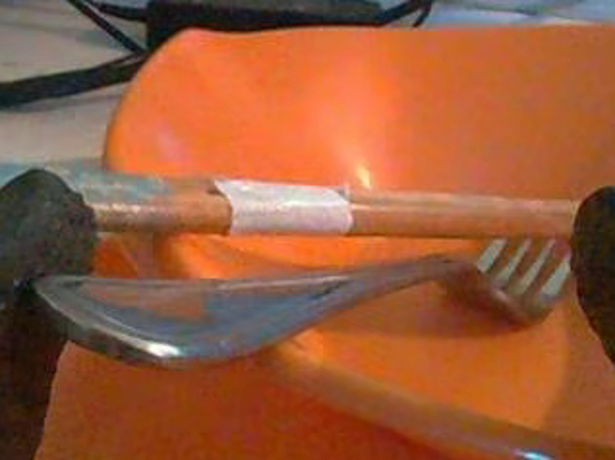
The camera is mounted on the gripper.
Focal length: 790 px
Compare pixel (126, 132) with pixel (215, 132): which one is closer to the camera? Pixel (126, 132).
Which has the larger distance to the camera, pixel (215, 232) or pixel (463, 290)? Pixel (463, 290).
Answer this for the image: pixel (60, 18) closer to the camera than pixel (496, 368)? No.
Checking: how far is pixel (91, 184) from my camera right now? 12.3 centimeters.
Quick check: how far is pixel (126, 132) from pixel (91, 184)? 5.9 centimeters.
